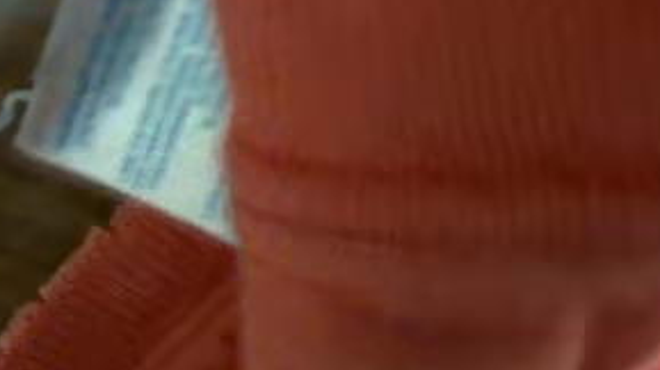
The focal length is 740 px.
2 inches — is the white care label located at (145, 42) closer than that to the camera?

Nope

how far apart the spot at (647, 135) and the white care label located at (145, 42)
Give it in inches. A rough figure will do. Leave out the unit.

2

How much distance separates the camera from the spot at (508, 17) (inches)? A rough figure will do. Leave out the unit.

3

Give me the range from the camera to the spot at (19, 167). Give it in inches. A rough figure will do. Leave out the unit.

3

